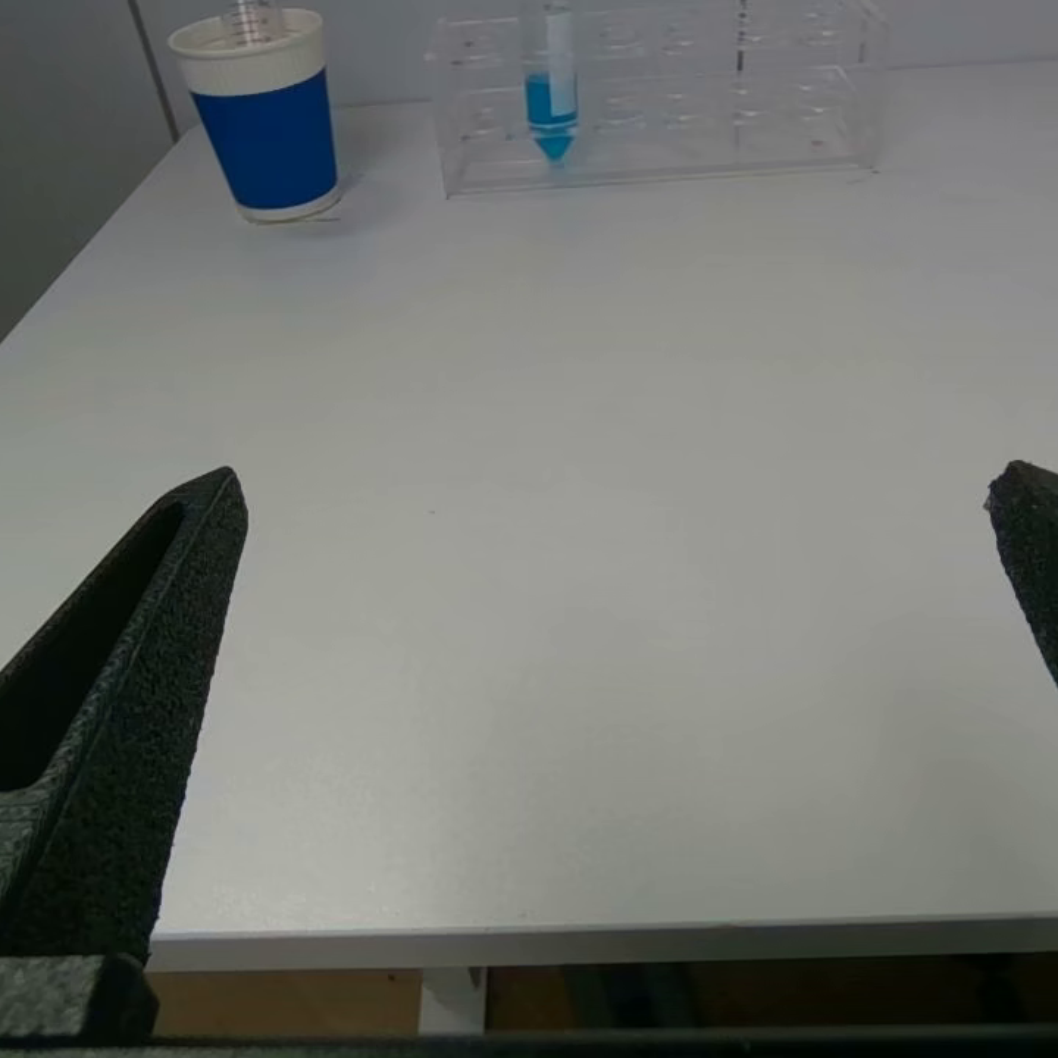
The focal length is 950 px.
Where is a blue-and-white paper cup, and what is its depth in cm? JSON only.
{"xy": [260, 83], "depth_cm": 46.3}
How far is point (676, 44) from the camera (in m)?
0.64
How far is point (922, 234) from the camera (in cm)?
45.0
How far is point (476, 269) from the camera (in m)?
0.46
